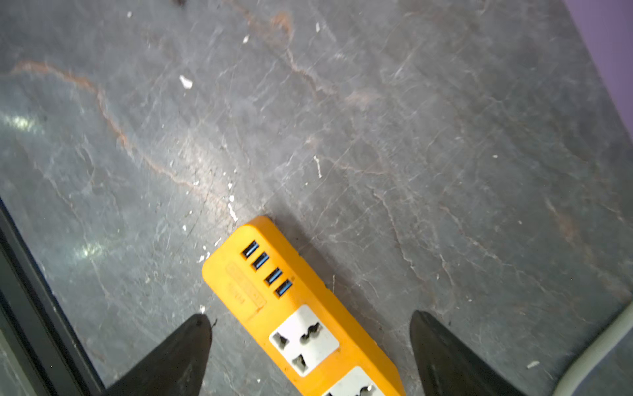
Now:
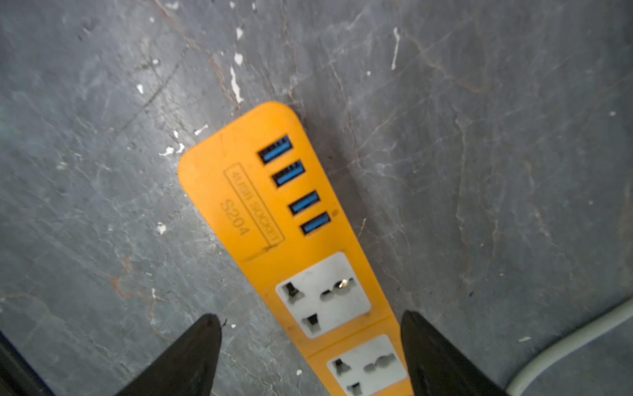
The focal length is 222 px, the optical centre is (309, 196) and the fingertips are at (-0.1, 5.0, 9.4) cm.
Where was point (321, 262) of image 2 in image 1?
[293, 314]
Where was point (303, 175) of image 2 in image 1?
[269, 260]
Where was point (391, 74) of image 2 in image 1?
[320, 180]
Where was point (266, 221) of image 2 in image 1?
[254, 292]
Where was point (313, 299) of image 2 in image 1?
[295, 343]
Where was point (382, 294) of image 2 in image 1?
[344, 332]
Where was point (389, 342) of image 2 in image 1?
[364, 372]
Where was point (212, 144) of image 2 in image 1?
[217, 255]
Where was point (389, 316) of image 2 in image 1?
[356, 350]
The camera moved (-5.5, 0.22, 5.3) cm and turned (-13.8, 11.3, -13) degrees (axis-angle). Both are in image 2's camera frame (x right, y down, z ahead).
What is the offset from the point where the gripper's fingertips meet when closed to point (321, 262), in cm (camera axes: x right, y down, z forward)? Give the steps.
Match in image 1: (293, 314)
Lens distortion: small
Corrected for the turn = (293, 314) rotated by (13.8, -11.3, 13) degrees = (232, 245)
Shift in x = 232 - 321 = -89 px
Pixels from centre = 232 - 309 = -77 px
Depth = (focal length * move right - pixels from centre * move ahead) / shift = (222 * (-5.5) - (-77) * 5.3) / (-89) = (-1221 - (-408.1)) / (-89) = -812.9 / (-89) = 9.1 cm
Right of the camera ≈ 0.5 cm
Down from the camera ≈ 2.5 cm
From the fingertips = (right, down, depth) - fingertips = (0.5, 2.5, 9.1) - (-0.1, 5.0, 9.4) = (0.6, -2.5, -0.3) cm
Would closing now pinch that exact spot? no
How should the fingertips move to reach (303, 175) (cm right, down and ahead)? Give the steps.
Match in image 1: (269, 260)
Lens distortion: small
Corrected for the turn = (269, 260) rotated by (13.8, -11.3, 13) degrees = (216, 191)
Shift in x = 216 - 303 = -87 px
Pixels from centre = 216 - 309 = -93 px
Depth = (focal length * move right - pixels from centre * move ahead) / shift = (222 * (-5.5) - (-93) * 5.3) / (-87) = (-1221 - (-492.9)) / (-87) = -728.1 / (-87) = 8.4 cm
Right of the camera = (x - centre x) * depth / focal length = (303 - 309) * 8.4 / 222 = -0.2 cm
Down from the camera = (y - centre y) * depth / focal length = (175 - 196) * 8.4 / 222 = -0.8 cm
From the fingertips = (right, down, depth) - fingertips = (-0.2, -0.8, 8.4) - (-0.1, 5.0, 9.4) = (-0.1, -5.8, -1.0) cm
Would closing now pinch that exact spot? no
